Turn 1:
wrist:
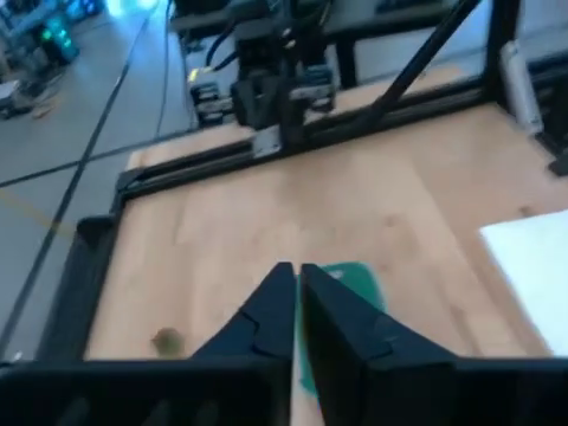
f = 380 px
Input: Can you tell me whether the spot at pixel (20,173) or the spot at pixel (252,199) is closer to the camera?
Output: The spot at pixel (252,199) is in front.
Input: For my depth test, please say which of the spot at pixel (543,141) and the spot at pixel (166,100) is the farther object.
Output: The spot at pixel (166,100) lies farther out.
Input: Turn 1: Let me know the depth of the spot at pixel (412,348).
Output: Around 6.2 cm.
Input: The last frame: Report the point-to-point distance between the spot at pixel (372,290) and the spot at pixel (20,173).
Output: My estimate is 327.0 cm.
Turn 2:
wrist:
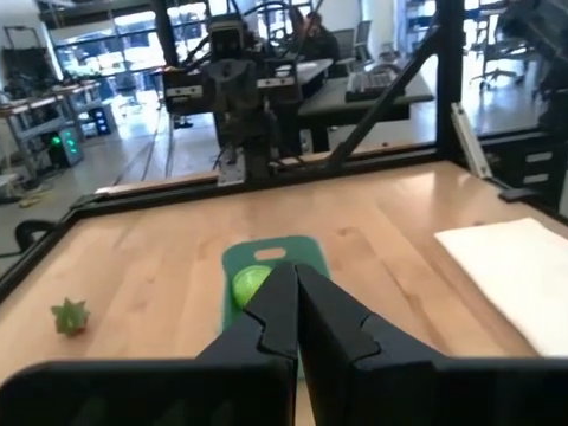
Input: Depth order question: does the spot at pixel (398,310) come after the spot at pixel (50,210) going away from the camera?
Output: no
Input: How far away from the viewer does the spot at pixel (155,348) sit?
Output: Somewhere near 36.7 cm.
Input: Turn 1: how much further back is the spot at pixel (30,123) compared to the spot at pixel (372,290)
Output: My estimate is 309.3 cm.
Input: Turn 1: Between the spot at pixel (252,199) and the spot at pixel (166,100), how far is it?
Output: Around 281.5 cm, point to point.
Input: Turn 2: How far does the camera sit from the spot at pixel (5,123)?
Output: Approximately 391.2 cm.
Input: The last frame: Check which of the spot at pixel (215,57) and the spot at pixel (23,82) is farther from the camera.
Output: The spot at pixel (23,82) is the more distant one.
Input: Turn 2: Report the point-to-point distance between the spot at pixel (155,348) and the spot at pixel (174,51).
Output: It's about 100.1 cm.
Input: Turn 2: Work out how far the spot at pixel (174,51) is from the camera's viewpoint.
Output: That's 113.0 cm.
